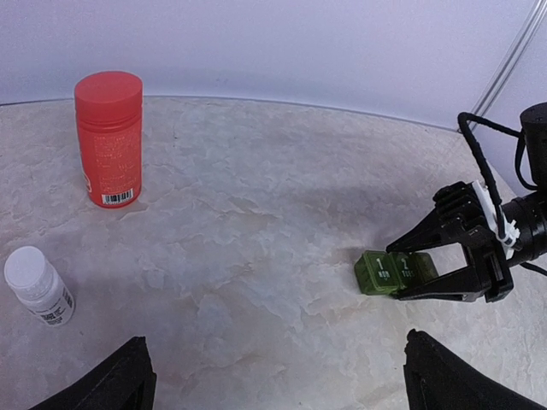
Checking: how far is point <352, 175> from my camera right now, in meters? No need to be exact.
0.38
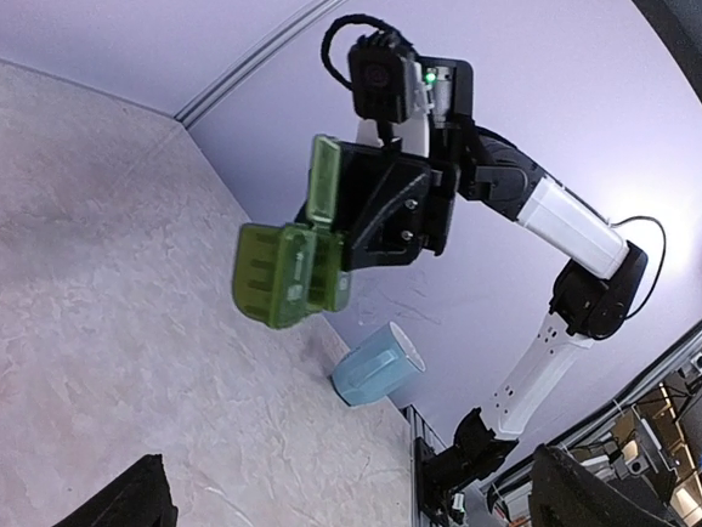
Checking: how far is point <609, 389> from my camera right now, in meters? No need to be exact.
0.78
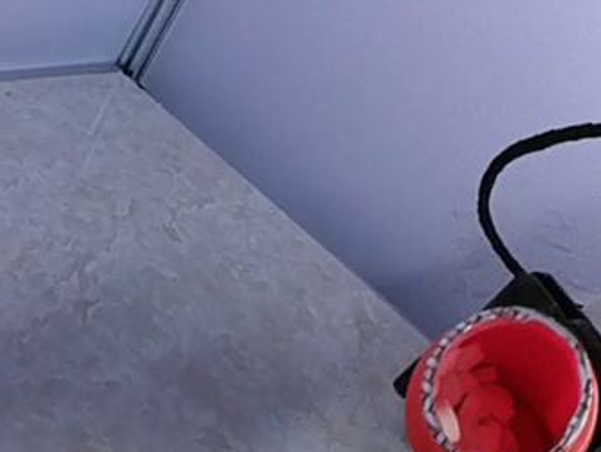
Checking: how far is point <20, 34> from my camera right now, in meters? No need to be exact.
0.59
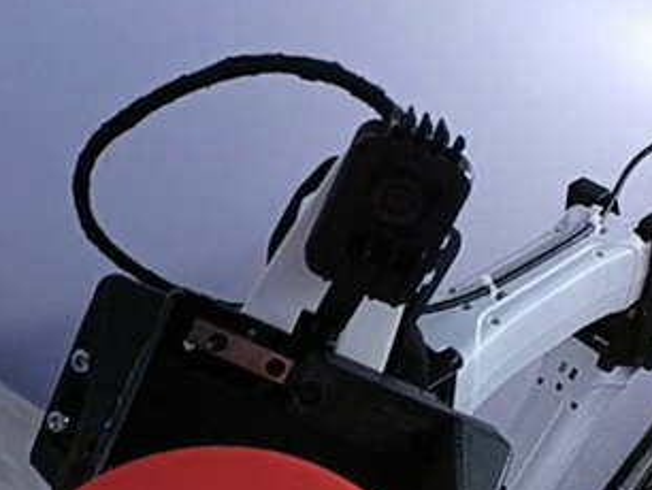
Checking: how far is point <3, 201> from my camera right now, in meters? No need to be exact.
0.73
